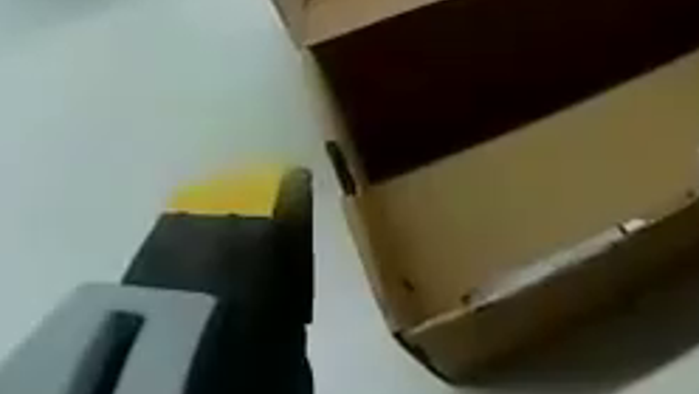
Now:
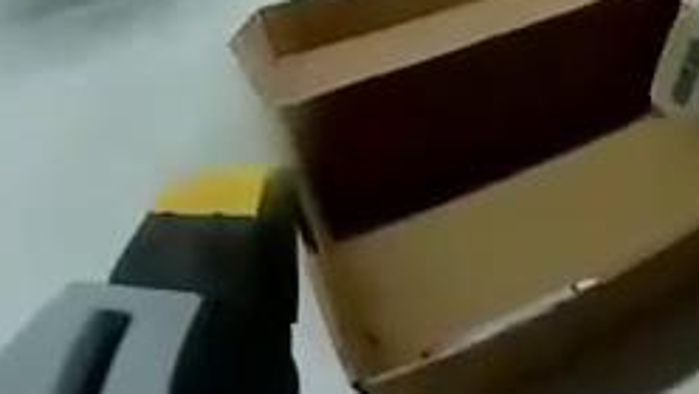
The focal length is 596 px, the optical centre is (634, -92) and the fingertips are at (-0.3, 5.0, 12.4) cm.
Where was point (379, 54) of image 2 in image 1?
out of view
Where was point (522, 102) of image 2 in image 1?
[566, 36]
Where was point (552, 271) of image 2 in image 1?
[599, 210]
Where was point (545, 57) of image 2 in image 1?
out of view
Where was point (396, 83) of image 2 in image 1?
[432, 17]
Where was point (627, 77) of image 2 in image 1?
[672, 10]
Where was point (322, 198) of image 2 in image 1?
[357, 138]
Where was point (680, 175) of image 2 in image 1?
out of view
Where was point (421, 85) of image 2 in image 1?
[459, 20]
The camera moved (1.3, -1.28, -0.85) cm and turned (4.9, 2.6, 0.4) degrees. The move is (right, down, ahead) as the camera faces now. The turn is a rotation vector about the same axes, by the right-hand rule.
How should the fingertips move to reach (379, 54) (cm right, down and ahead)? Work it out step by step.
In image 1: out of view, so can't triangulate
Estimated depth: about 33.3 cm
Right of the camera: about -15.6 cm
Down from the camera: about 9.0 cm
From the fingertips = (right, down, depth) - fingertips = (-15.6, 9.0, 33.3) - (-0.3, 5.0, 12.4) = (-15.3, 4.0, 20.9) cm
Between the fingers? no
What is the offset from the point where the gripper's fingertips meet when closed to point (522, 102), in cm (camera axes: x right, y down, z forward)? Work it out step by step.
In image 1: (566, 36)
Lens distortion: too large to triangulate
Estimated depth: about 33.9 cm
Right of the camera: about -6.7 cm
Down from the camera: about 11.7 cm
From the fingertips = (right, down, depth) - fingertips = (-6.7, 11.7, 33.9) - (-0.3, 5.0, 12.4) = (-6.4, 6.7, 21.5) cm
Between the fingers? no
